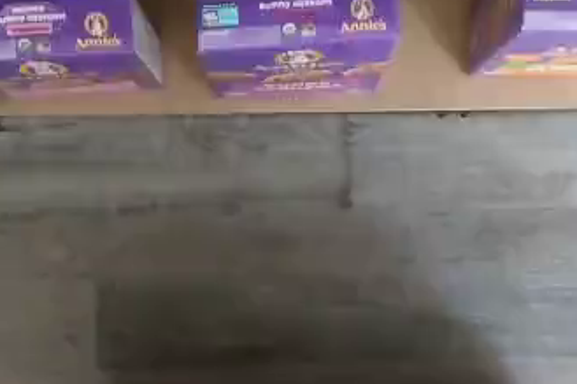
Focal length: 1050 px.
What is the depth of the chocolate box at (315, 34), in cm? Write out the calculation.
Real size ~ 13.6 cm
Endpoints: (198, 36), (398, 33)
Size in pixels = sqrt((398 - 198)**2 + (36 - 33)**2) = 200 px
Depth = focal length * real size / size in pixels = 1050 * 13.6 / 200 = 71.4 cm
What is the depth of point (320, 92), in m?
0.90
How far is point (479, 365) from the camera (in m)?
0.99
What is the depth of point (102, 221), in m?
1.00
